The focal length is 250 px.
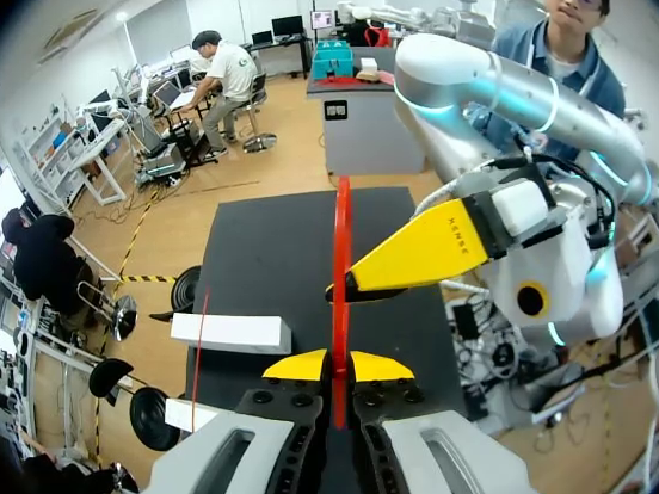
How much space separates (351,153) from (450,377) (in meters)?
1.699

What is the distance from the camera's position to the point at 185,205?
2.037 metres

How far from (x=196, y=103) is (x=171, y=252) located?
126.1cm

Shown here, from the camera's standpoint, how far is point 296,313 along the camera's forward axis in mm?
626

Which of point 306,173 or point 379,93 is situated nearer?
point 379,93

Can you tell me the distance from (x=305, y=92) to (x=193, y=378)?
3.764m

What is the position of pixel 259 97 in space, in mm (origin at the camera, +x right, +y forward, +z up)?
(-656, 1964, 1365)

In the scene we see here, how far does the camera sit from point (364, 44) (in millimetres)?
2860

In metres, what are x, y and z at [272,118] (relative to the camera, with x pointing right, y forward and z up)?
(-0.715, 2.781, 1.575)

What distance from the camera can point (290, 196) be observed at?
864 millimetres

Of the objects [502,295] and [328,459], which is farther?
[328,459]

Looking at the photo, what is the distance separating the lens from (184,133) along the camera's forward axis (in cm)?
199.5

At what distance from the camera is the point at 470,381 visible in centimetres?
102.1

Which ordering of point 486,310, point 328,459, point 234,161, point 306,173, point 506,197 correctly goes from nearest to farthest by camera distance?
point 506,197, point 328,459, point 486,310, point 306,173, point 234,161

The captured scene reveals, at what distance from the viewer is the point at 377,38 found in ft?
8.796

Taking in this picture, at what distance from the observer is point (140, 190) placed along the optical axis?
228.7 cm

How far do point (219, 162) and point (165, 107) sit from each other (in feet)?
2.784
